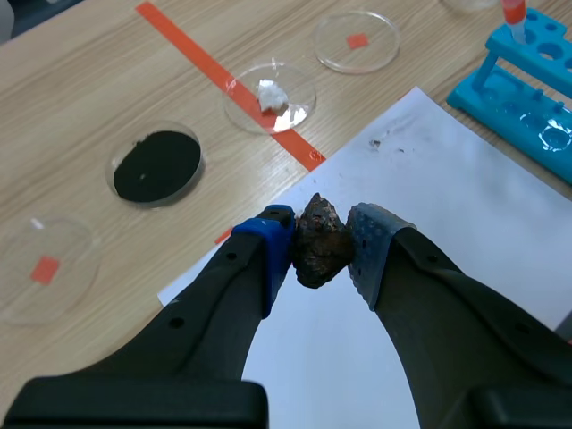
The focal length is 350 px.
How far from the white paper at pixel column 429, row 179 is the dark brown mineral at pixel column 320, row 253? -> About 197mm.
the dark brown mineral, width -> About 25mm, judging by the image.
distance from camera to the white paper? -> 298mm or so.
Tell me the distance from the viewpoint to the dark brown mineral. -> It's about 139mm away.
